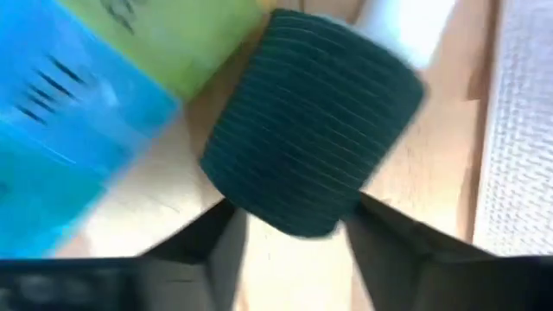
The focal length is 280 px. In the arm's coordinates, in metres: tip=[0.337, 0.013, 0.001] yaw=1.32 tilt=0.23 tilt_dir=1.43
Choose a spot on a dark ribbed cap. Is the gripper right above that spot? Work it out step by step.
Dark ribbed cap: pixel (311, 122)
Where the gripper would land: (302, 202)
Offset right in the image ≈ -0.007 m (measured in the arm's xy plane; from this camera angle, the point appears right of the landing spot)
Offset up in the image ≈ 0.038 m
Image right, in the arm's axes = (cos(yaw), sin(yaw)) = (cos(1.32), sin(1.32)) = (0.248, 0.969)
Image up, in the arm's axes = (-sin(yaw), cos(yaw)) = (-0.969, 0.248)
Move = offset right * image right + offset up * image up = -0.007 * (0.248, 0.969) + 0.038 * (-0.969, 0.248) = (-0.039, 0.003) m
Goal = tip + move = (0.337, 0.013) + (-0.039, 0.003) = (0.298, 0.016) m
Distance to move = sqrt((-0.039)^2 + 0.003^2) = 0.039 m
Lined up (within 0.02 m)? 0.039 >= 0.02, so no
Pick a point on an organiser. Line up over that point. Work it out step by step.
Organiser: pixel (60, 113)
Where the gripper would land: (302, 202)
Offset right in the image ≈ -0.069 m
Offset up in the image ≈ 0.040 m
Image right, in the arm's axes = (cos(yaw), sin(yaw)) = (cos(1.32), sin(1.32)) = (0.248, 0.969)
Image up, in the arm's axes = (-sin(yaw), cos(yaw)) = (-0.969, 0.248)
Move = offset right * image right + offset up * image up = -0.069 * (0.248, 0.969) + 0.040 * (-0.969, 0.248) = (-0.056, -0.057) m
Goal = tip + move = (0.337, 0.013) + (-0.056, -0.057) = (0.281, -0.044) m
Distance to move = sqrt((-0.056)^2 + (-0.057)^2) = 0.080 m
Lined up already (within 0.02 m)? 0.080 >= 0.02, so no
